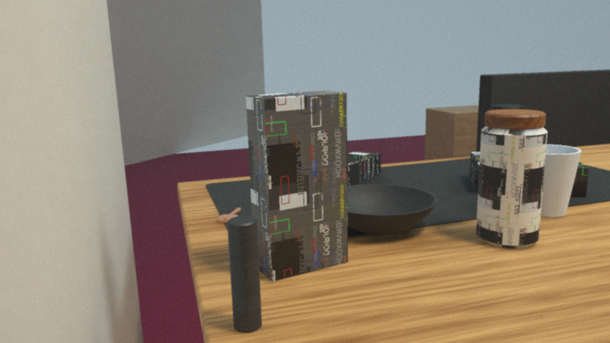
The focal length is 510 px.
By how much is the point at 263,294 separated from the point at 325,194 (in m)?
0.111

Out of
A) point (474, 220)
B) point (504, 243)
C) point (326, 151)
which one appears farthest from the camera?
point (474, 220)

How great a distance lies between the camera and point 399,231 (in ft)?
1.906

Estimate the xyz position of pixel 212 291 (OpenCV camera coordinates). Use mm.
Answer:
(-85, 109, 461)

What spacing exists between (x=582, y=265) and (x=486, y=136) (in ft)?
0.513

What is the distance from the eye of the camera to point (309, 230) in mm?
486

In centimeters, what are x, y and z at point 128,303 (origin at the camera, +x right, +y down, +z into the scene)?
(-24.4, 18.3, 69.9)

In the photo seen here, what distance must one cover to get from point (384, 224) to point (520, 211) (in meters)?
0.141

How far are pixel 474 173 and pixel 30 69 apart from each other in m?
0.664

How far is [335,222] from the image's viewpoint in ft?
1.638

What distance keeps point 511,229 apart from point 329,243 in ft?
0.641

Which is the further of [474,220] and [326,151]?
[474,220]

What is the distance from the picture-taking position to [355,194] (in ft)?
2.194

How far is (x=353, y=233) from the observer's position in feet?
1.958

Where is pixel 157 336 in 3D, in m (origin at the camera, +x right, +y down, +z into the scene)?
(-0.503, 0.563, 1.728)

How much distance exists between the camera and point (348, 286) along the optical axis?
0.464 m

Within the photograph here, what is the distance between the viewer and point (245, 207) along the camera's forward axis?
2.334 ft

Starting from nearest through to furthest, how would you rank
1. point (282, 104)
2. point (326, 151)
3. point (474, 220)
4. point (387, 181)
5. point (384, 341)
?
point (384, 341), point (282, 104), point (326, 151), point (474, 220), point (387, 181)

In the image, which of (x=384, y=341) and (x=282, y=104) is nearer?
(x=384, y=341)

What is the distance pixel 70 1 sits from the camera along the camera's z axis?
42.5 cm

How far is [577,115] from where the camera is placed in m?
2.024

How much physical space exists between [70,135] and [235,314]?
0.180 metres

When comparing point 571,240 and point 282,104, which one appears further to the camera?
point 571,240
